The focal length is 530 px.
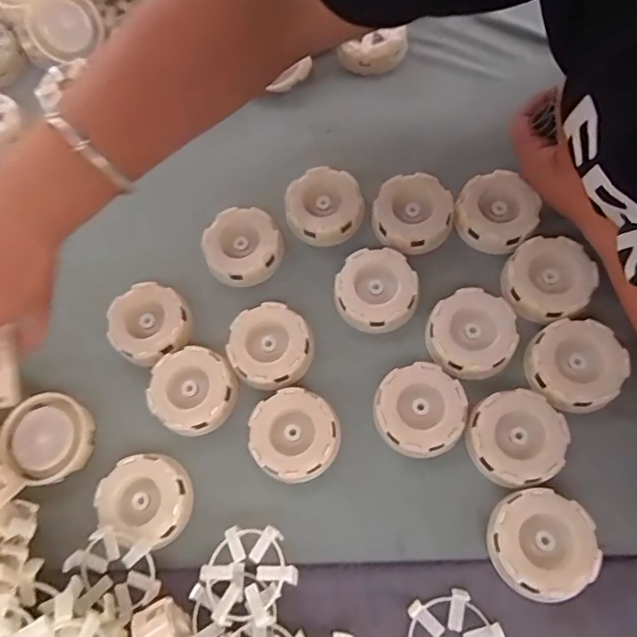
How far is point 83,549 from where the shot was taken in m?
0.353

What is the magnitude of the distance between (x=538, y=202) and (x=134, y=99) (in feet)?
0.950

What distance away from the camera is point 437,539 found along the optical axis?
0.348 meters

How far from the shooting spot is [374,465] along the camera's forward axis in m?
0.372

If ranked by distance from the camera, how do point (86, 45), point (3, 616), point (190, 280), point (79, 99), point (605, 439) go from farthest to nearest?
point (86, 45)
point (190, 280)
point (605, 439)
point (79, 99)
point (3, 616)

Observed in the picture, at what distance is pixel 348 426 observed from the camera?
0.383 m

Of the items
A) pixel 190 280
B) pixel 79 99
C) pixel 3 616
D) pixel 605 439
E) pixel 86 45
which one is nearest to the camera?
pixel 3 616

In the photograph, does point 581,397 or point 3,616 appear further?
point 581,397

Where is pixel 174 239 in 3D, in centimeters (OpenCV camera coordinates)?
(-12.2, -6.7, 45.0)

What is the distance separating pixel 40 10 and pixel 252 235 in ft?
0.946

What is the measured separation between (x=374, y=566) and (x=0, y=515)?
0.782 feet

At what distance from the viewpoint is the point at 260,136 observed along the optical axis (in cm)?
46.5

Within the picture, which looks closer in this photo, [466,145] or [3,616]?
[3,616]

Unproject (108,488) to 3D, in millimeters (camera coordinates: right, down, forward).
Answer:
(-145, 117, 365)

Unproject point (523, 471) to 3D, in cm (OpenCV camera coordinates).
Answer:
(13.0, 9.7, 33.7)

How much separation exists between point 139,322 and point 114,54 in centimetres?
18.7

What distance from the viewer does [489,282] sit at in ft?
1.339

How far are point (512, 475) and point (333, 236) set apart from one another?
0.711 feet

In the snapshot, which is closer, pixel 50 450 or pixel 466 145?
pixel 50 450

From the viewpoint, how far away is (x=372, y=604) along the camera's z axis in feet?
1.099

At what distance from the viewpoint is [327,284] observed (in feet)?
1.397

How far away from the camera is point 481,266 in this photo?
1.347 ft

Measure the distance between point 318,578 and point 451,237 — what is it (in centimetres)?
26.4
